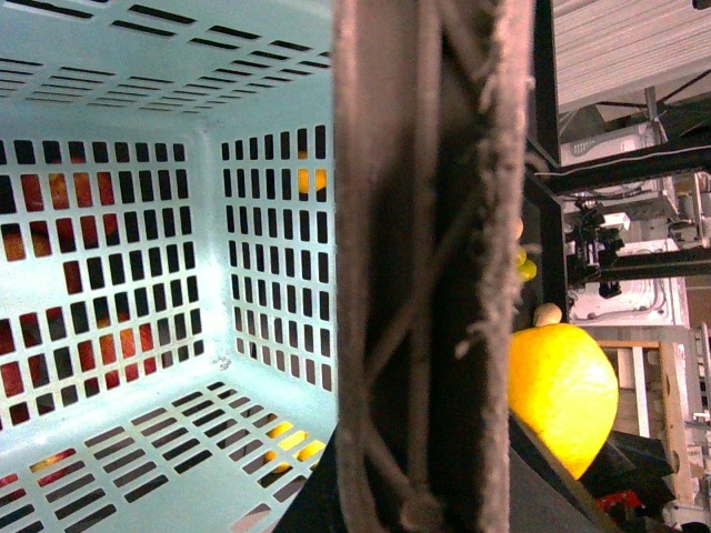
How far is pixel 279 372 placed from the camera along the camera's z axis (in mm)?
341

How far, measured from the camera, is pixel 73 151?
0.275 meters

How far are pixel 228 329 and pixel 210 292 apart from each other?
0.113ft

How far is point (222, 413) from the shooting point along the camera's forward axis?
1.050 ft

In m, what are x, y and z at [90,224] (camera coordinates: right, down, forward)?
(-0.172, -0.031, 0.286)

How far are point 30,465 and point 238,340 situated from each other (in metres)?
0.155

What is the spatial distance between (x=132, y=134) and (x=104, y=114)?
0.021 metres

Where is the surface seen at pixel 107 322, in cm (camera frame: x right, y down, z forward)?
(-17.2, 3.5, 30.6)

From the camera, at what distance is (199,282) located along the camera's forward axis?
35.2 centimetres

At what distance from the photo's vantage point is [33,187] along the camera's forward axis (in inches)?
10.22

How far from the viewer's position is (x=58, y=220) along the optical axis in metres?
0.274

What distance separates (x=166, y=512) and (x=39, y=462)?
9.6 centimetres

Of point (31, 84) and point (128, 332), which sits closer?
point (31, 84)

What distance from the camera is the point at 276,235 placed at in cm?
32.0

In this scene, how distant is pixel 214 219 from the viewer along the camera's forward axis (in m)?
0.350

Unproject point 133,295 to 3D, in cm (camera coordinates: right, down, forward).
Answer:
(-15.5, 1.6, 31.0)

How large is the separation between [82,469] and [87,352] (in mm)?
74

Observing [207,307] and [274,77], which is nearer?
[274,77]

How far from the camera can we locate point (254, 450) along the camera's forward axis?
28.9 centimetres
